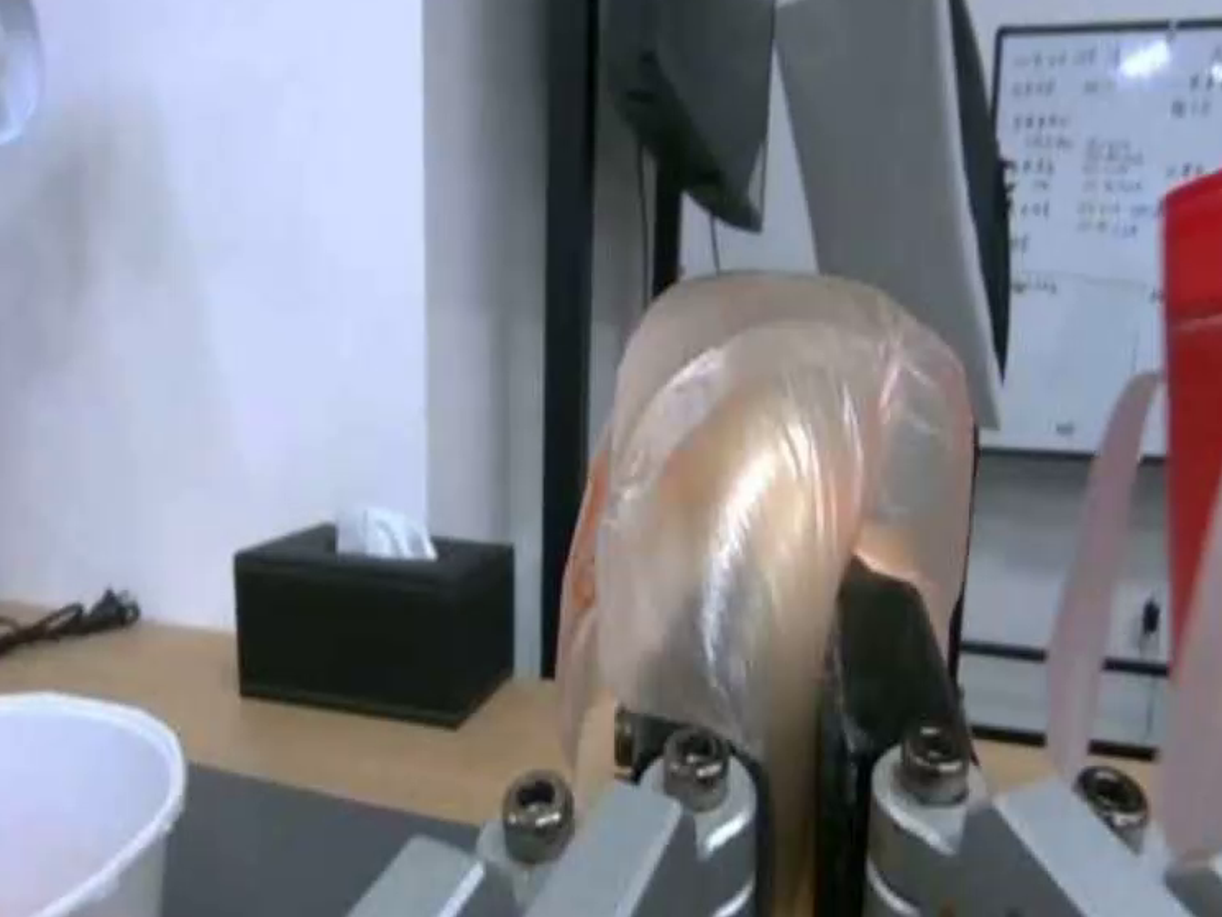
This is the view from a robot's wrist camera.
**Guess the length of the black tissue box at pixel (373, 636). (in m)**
Approx. 0.226m.

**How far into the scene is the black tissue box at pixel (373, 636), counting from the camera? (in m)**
Approx. 0.647m.

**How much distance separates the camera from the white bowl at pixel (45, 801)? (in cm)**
Approx. 38.4cm.

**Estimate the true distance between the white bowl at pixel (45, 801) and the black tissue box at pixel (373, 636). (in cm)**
Approx. 27.1cm.

